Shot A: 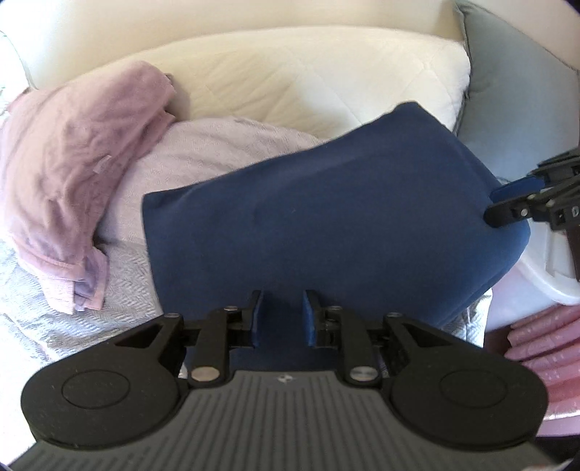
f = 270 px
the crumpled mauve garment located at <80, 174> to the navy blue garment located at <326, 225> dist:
39.6 centimetres
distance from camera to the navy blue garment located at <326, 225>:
16.1 centimetres
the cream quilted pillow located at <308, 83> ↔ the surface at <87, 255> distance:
47.9 centimetres
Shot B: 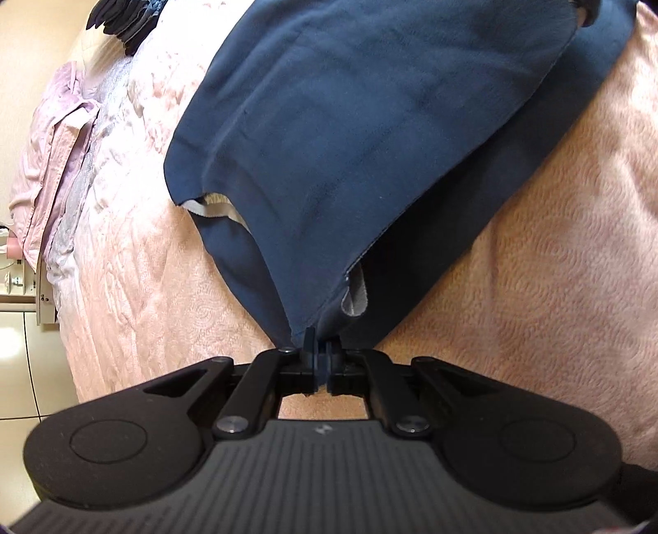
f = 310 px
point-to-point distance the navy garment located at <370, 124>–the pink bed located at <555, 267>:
10.9 centimetres
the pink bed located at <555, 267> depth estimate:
11.0 centimetres
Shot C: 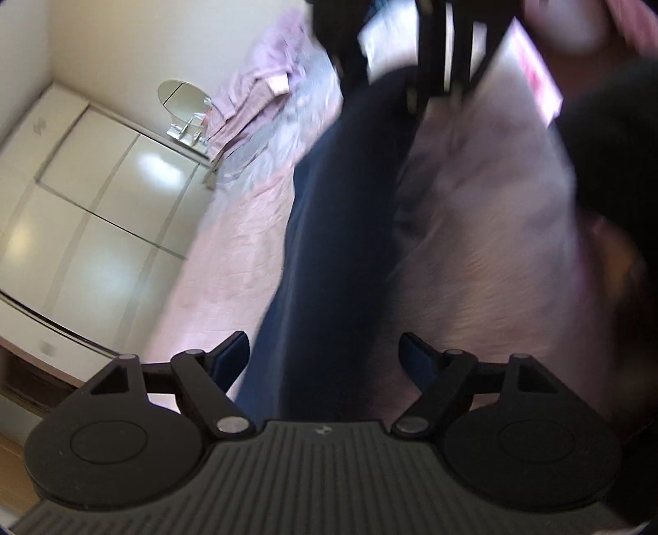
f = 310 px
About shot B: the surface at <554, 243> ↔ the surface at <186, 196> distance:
23.9 centimetres
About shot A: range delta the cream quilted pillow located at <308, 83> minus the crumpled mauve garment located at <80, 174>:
11.1 centimetres
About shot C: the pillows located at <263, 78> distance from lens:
93.2 centimetres
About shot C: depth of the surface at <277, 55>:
95.5 centimetres
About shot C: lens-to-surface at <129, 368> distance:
7.7 centimetres
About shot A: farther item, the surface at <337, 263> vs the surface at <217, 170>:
The surface at <217, 170>
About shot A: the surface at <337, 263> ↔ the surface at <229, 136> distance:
36.5 centimetres
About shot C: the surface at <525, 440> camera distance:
4.7 centimetres
